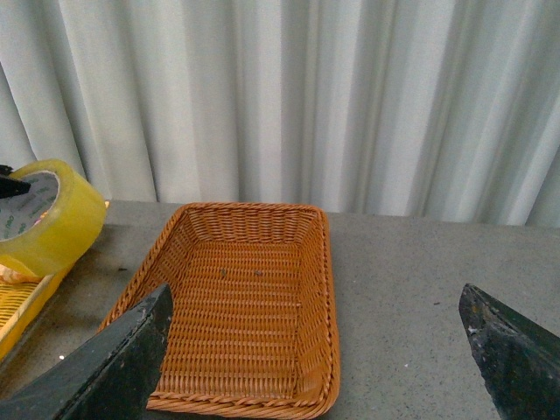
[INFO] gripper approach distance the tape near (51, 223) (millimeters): 236
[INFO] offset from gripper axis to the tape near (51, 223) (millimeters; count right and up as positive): [-252, -122]
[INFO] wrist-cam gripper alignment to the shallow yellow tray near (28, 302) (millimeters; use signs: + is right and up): [-302, -220]
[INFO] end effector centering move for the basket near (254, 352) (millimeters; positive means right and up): [-38, -263]
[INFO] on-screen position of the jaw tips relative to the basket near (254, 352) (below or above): above
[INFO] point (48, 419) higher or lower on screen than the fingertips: lower
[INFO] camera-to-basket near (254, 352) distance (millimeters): 394
